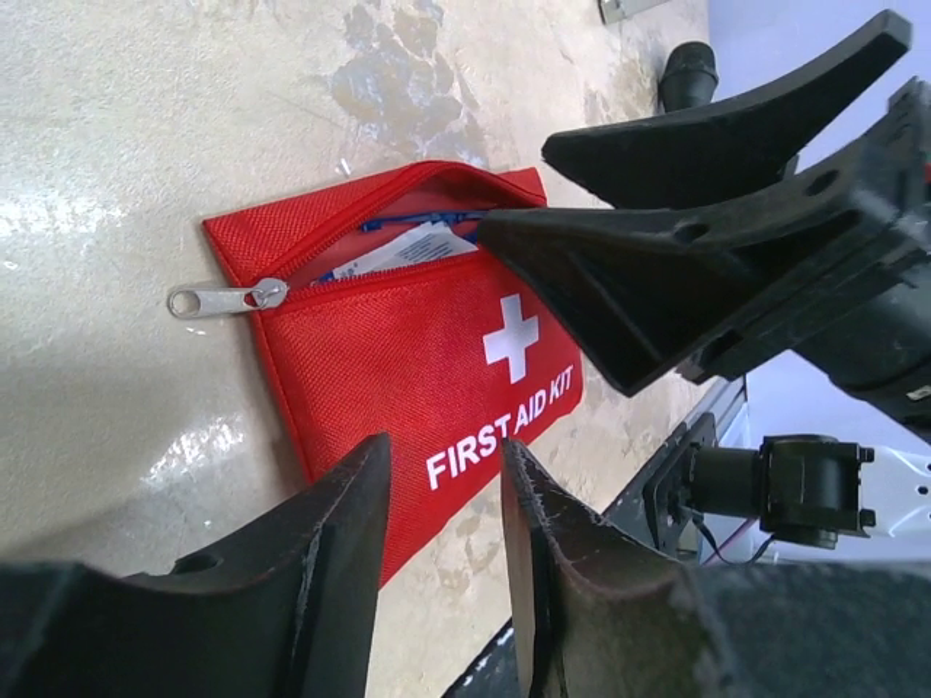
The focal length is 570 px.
Question: Does the red fabric located at column 376, row 352 lie on the left-hand or right-hand side of the gripper?
Options: left | right
Answer: left

Question: How far should I advance the hand so its fingertips are level with the red fabric located at column 376, row 352?
Options: 5 cm | 10 cm | 20 cm
Answer: 5 cm

